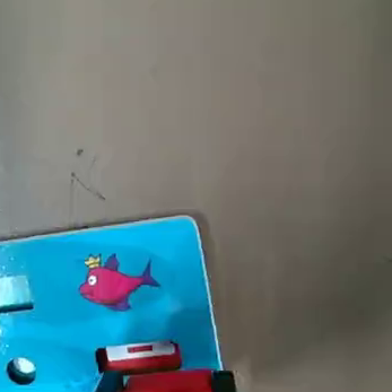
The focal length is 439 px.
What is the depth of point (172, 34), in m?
0.148
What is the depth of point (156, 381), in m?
0.156
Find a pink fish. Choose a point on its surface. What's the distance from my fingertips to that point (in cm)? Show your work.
Where the fingertips would meet: at (170, 390), depth ≈ 15.6 cm
Pink fish: at (116, 281), depth ≈ 16.3 cm
Ahead = object depth - fingertip depth = 16.3 - 15.6 = 0.7 cm
Right of the fingertips ≈ -2.0 cm
Down from the fingertips ≈ -3.8 cm
Straight-line distance = √(ahead² + right² + down²) = √(0.7² + (-2.0)² + (-3.8)²) = 4.4 cm
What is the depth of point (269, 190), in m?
0.157
